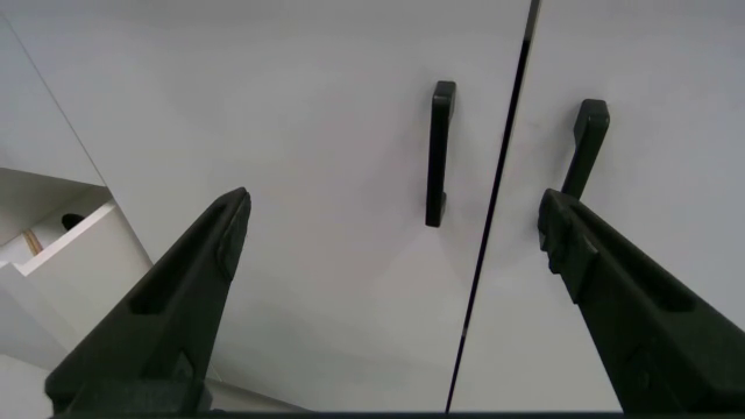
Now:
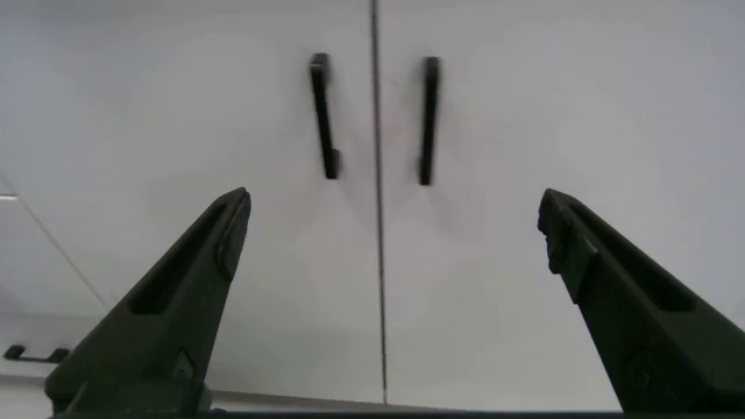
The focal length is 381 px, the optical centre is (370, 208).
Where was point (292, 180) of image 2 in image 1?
[386, 216]
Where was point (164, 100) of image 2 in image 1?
[263, 116]
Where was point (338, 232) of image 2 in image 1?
[426, 275]
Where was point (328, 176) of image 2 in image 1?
[429, 223]
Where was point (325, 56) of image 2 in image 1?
[453, 86]
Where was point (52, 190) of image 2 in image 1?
[144, 187]
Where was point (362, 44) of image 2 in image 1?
[504, 78]
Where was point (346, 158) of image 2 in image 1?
[452, 202]
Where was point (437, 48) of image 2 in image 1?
[604, 91]
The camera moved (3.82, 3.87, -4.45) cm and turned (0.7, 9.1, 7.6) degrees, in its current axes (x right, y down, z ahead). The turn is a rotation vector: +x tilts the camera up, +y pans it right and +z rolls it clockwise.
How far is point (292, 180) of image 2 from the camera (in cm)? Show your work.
Same point in image 1: (386, 216)
Lens distortion: small
Without the rotation = (386, 216) rotated by (-0.7, -9.1, -7.6) degrees = (327, 223)
Parallax in y = 223 − 180 = 43 px
Pixels from centre = 223 − 208 = 15 px
Depth = (focal length × move down − pixels from centre × move ahead) / parallax = (381 × 3.87 − 15 × (-4.45)) / 43 = (1474.47 − (-66.75)) / 43 = 1541.22 / 43 = 35.8 cm
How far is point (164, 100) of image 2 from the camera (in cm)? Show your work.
Same point in image 1: (263, 116)
Lens distortion: small
Without the rotation = (263, 116) rotated by (-0.7, -9.1, -7.6) degrees = (183, 135)
Parallax in y = 135 − 100 = 35 px
Pixels from centre = 135 − 208 = -73 px
Depth = (focal length × move down − pixels from centre × move ahead) / parallax = (381 × 3.87 − (-73) × (-4.45)) / 35 = (1474.47 − 324.85) / 35 = 1149.62 / 35 = 32.8 cm
